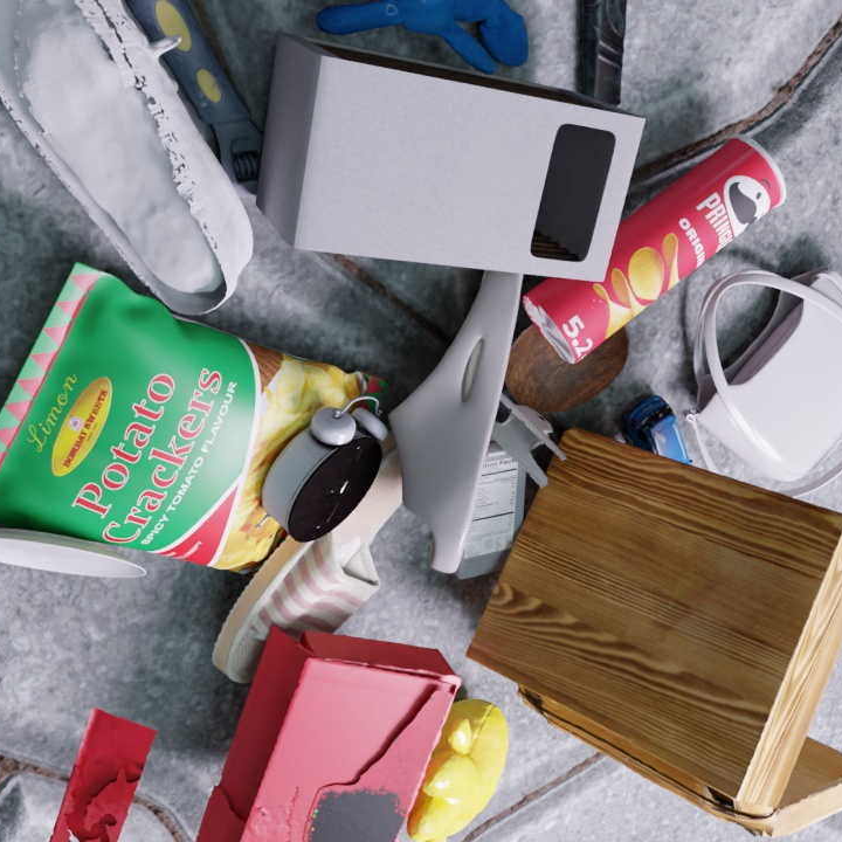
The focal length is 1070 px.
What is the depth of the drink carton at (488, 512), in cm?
94.8
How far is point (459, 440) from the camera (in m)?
0.794
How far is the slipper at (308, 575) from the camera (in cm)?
88.7
